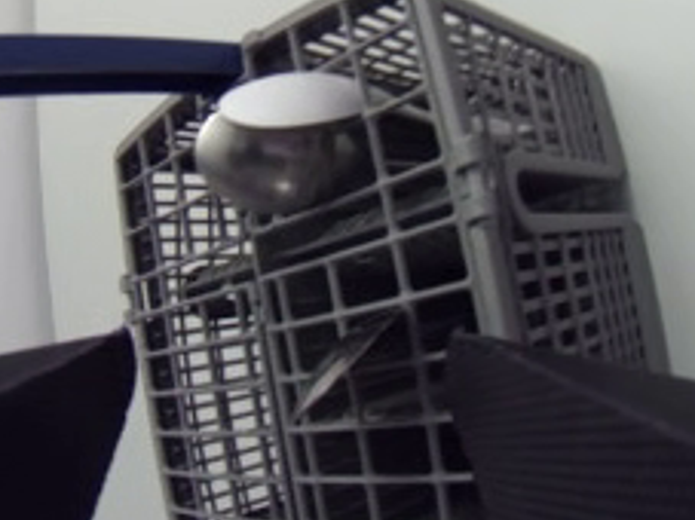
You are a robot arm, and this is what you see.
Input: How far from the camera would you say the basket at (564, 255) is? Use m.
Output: 0.184m.
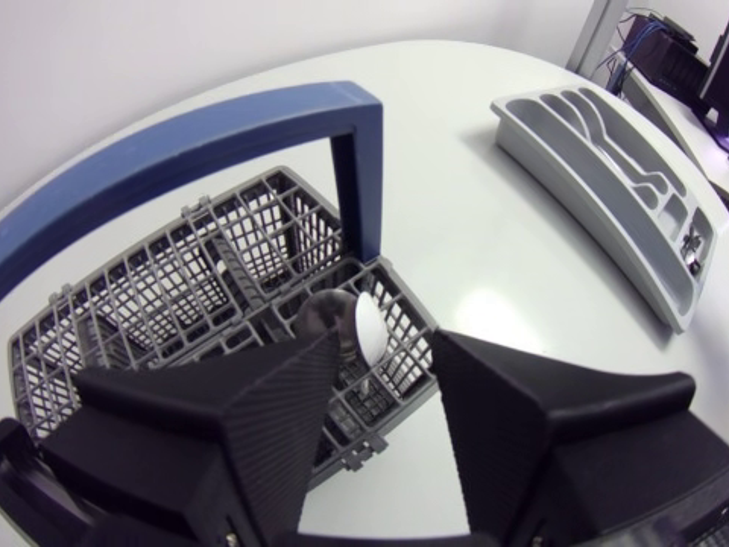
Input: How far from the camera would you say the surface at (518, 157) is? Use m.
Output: 0.380m.
